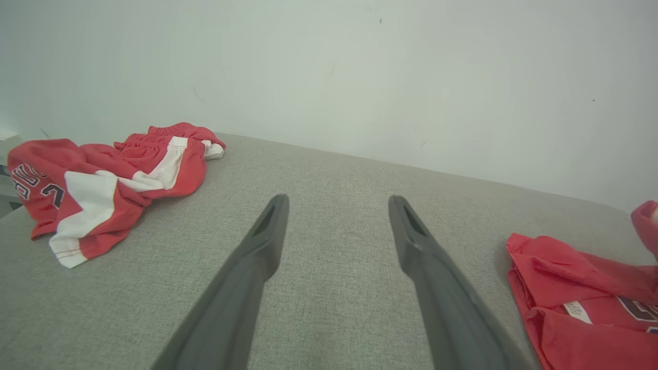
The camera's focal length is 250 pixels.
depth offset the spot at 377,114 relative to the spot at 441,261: 54 cm.
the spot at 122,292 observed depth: 18 cm.
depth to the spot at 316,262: 23 cm.
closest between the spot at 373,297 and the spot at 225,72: The spot at 373,297.
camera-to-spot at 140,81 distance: 59 cm.
